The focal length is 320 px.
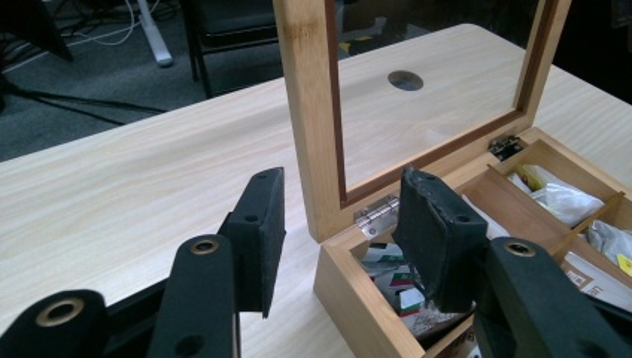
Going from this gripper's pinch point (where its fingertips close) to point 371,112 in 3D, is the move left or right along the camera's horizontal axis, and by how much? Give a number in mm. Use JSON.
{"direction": "right", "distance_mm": 23}

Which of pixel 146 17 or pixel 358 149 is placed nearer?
pixel 358 149

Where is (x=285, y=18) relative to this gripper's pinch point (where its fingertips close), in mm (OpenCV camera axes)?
(-22, -72, 16)

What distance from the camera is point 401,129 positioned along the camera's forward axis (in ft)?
0.684

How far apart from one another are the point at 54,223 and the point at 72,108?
128.0 centimetres

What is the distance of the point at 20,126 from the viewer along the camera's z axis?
118.6 cm

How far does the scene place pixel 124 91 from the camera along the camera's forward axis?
4.450 feet

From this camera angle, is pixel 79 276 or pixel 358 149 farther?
pixel 79 276

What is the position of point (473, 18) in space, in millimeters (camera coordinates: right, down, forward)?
(101, -103, 207)

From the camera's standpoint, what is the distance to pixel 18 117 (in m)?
1.214

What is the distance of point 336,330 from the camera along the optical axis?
0.234 meters

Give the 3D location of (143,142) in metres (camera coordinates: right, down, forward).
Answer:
(-0.182, -0.039, 0.340)

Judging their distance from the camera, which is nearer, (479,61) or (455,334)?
(455,334)

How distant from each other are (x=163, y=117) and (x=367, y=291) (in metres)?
0.307

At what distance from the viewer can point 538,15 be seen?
8.95 inches

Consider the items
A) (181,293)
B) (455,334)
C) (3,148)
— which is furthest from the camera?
(3,148)

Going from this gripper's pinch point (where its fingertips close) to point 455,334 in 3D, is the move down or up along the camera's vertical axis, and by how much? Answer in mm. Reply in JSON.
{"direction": "down", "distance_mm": 74}

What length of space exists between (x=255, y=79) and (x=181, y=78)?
1.084 ft

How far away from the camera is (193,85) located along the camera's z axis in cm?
140.7

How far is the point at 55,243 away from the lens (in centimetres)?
26.0

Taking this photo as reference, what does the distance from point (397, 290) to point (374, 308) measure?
0.022 meters

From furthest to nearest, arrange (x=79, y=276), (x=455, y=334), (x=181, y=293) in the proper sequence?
(x=79, y=276)
(x=455, y=334)
(x=181, y=293)

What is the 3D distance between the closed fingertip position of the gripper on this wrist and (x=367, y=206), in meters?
0.097

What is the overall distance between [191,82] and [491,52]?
1.410 meters

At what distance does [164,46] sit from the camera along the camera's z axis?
1.503m

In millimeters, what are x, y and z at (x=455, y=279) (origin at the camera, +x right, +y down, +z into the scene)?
(33, 24, 77)

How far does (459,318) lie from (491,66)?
0.175 meters
